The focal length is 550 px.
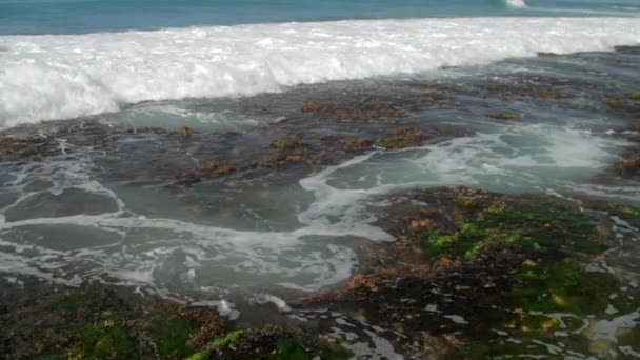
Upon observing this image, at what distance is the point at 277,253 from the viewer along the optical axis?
7.37 m

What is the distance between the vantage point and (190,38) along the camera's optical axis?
23.7 m

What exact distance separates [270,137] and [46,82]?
6.77 metres

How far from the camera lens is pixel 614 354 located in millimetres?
5184

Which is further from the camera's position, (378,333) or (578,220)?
(578,220)

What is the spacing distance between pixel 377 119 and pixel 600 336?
30.1 feet

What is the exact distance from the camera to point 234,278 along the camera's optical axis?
6660 millimetres

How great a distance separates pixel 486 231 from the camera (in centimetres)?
777

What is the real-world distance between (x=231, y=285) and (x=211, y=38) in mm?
19533

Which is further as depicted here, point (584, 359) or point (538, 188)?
point (538, 188)

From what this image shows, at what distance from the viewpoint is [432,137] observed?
41.2 feet

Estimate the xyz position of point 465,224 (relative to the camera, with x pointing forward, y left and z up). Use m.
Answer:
(8.00, -2.11, -0.65)

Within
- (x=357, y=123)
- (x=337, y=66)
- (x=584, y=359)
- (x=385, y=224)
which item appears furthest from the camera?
(x=337, y=66)

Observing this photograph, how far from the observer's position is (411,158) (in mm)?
11148

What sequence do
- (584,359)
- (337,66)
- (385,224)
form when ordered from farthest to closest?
(337,66), (385,224), (584,359)

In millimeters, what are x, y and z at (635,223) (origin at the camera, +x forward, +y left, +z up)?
(7984, -4558, -632)

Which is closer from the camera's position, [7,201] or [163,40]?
[7,201]

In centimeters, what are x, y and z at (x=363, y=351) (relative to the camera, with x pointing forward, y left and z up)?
(530, -42, -164)

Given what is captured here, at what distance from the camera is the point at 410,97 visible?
16.5 m

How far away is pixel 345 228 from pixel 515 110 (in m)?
9.14

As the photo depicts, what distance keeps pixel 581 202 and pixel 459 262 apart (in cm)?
316

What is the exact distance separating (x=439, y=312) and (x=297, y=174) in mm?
4920

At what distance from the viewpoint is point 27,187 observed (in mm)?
9258
